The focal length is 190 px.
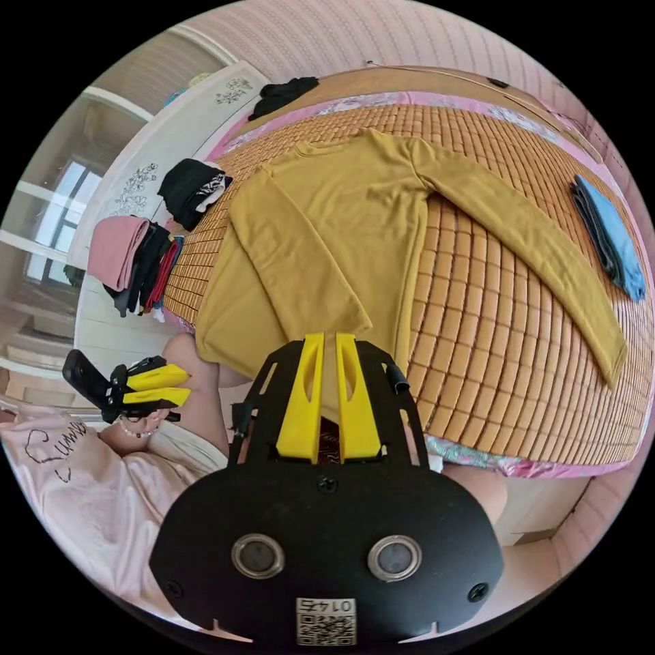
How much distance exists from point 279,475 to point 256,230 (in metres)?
0.47

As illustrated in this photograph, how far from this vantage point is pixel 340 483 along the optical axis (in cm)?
4.4

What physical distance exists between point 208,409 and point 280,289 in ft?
1.12

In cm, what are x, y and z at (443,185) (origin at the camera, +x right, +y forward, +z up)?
(18.8, 22.4, 24.3)

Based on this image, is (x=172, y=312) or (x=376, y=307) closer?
(x=376, y=307)

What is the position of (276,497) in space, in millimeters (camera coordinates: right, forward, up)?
(-14, 40, -45)

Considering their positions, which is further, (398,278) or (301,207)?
(301,207)

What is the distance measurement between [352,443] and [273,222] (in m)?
0.43

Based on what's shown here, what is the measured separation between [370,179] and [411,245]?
18.3cm

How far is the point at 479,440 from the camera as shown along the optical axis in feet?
0.60

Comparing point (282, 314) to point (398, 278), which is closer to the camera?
point (398, 278)

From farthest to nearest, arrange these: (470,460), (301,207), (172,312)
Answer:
(172,312), (301,207), (470,460)

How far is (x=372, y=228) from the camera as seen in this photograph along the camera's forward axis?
0.28m

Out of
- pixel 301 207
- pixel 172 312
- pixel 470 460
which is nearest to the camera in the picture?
pixel 470 460

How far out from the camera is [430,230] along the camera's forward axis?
0.25 m

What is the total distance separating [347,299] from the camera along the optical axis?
0.28 metres

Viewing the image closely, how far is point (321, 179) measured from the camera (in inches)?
13.56

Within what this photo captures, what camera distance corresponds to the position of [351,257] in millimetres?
286

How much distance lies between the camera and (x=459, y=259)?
0.739 feet

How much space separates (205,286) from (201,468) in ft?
1.43

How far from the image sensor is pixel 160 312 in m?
0.61

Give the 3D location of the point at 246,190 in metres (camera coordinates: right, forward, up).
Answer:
(-0.239, 0.429, 0.414)

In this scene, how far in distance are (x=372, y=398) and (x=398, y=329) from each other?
183mm
